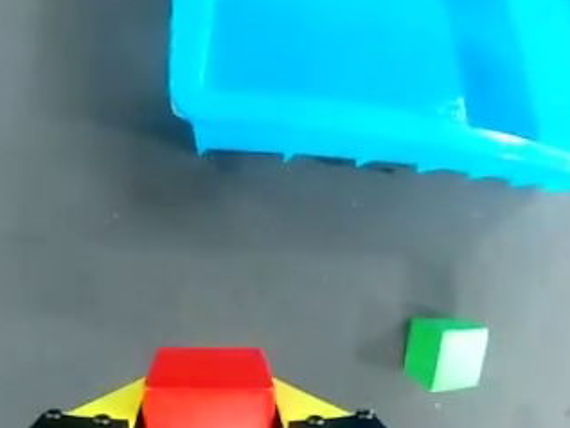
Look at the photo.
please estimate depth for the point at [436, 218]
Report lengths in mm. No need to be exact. It's about 182 millimetres away.
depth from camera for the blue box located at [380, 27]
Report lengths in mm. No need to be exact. It's about 180 millimetres away.
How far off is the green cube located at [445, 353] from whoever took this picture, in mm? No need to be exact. Somewhere near 149 millimetres.
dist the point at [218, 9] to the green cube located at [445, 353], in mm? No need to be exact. Straight line: 188 millimetres.
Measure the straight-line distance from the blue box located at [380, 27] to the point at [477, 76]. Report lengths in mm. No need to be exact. Around 66 millimetres.
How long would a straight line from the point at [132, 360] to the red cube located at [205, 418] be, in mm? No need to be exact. 84 millimetres or so.
